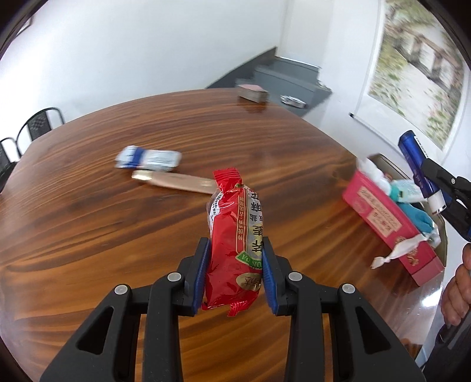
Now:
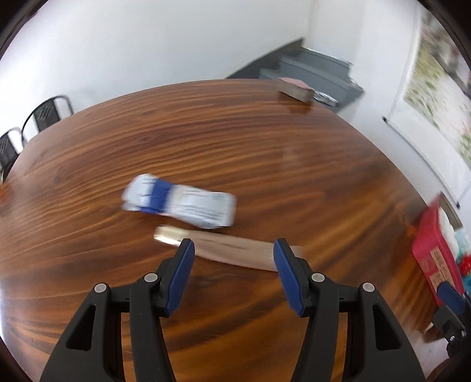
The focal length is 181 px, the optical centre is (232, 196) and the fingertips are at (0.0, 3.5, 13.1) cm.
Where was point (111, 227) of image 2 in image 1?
[108, 179]
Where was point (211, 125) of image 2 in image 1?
[180, 122]
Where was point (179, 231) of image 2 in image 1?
[148, 171]
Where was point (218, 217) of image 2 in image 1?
[170, 162]
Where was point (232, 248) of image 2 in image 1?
[177, 178]
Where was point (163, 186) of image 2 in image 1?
[140, 150]
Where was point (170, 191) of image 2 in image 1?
[143, 152]
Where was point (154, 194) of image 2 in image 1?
[135, 155]
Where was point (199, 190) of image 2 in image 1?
[160, 150]
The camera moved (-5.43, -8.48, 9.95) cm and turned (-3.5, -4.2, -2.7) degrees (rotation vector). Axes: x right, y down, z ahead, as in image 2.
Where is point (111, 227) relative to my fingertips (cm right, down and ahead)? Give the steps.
In image 1: (108, 179)
Lens distortion: too large to triangulate
Depth ~ 15.5 cm
Right of the camera ~ -12.5 cm
Down from the camera ~ 3.3 cm
From the fingertips = (right, down, depth) - fingertips = (-12.5, 3.3, 15.5) - (0.0, 3.5, 13.1) = (-12.5, -0.2, 2.4) cm
Between the fingers? no
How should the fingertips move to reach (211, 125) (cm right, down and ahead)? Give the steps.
In image 1: (180, 122)
Lens distortion: too large to triangulate
Depth ~ 28.9 cm
Right of the camera ~ -3.5 cm
Down from the camera ~ -12.0 cm
From the fingertips = (right, down, depth) - fingertips = (-3.5, -12.0, 28.9) - (0.0, 3.5, 13.1) = (-3.5, -15.5, 15.8) cm
Between the fingers? no
